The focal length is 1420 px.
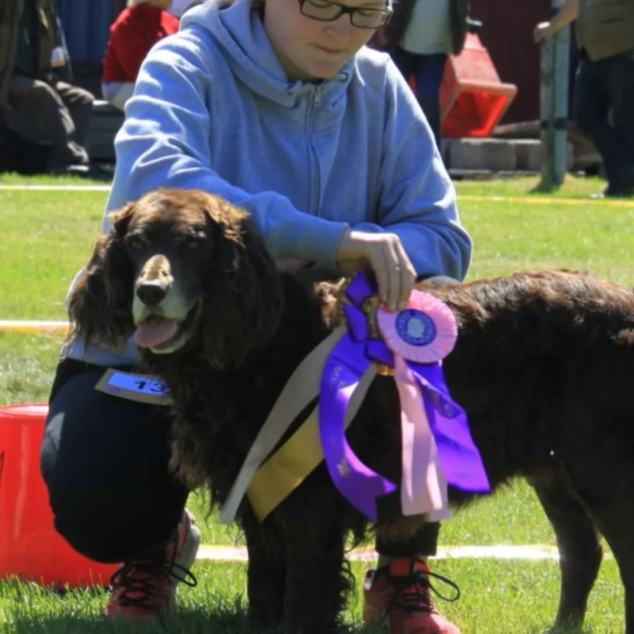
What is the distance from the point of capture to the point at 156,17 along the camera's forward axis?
12438 mm

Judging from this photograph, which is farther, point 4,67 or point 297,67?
point 4,67

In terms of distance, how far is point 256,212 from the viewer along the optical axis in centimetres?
325

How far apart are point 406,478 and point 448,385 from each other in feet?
0.94

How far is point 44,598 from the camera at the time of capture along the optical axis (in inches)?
149

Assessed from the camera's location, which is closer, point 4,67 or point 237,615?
point 237,615

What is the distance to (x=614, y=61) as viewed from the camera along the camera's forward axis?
12664 millimetres

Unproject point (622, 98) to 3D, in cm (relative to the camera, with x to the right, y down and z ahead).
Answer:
(272, -195, 1266)

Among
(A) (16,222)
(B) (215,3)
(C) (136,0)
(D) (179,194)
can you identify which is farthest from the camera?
(C) (136,0)

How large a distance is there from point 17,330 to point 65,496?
3.31 metres

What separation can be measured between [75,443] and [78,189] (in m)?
9.05

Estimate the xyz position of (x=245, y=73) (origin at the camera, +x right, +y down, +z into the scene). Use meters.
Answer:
(-0.18, -0.61, 3.55)

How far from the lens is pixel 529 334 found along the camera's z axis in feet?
11.0

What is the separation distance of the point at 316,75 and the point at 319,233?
0.53 meters

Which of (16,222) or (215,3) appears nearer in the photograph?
(215,3)

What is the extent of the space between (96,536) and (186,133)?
1.02 meters

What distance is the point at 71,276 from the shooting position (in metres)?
8.18

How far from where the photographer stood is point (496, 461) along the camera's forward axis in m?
3.40

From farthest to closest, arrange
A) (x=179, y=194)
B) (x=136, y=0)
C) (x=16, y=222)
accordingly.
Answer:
(x=136, y=0), (x=16, y=222), (x=179, y=194)

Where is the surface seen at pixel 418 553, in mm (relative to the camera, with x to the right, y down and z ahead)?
(263, 610, 3672)

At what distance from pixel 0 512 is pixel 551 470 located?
1572 millimetres

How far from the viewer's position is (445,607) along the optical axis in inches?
151

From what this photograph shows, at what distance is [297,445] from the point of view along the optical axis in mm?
3184
